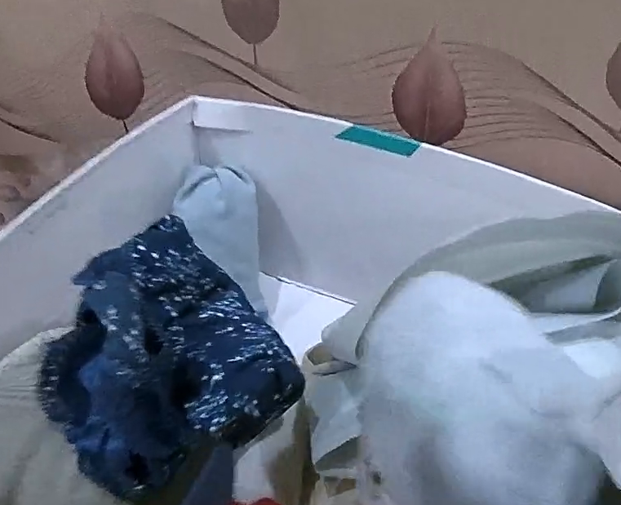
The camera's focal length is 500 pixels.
Is point (224, 42) nearer the camera than point (23, 378), or is it the reverse?
=> Point (23, 378).
Is point (445, 459) nearer the camera than point (277, 154), or is it the reverse?
=> Point (445, 459).
Is point (170, 316) nearer the camera than point (455, 467), or is it the reverse?
=> Point (455, 467).
distance point (224, 42) and point (23, 378)
=> 32.7 cm.
Point (41, 266) is how far from the camera?
=> 20.0 cm.
Calculate the distance from point (170, 316) to point (41, 266).
=> 9.2 cm.
What distance separates point (277, 154) from point (445, 459)?
=> 20.3 cm.
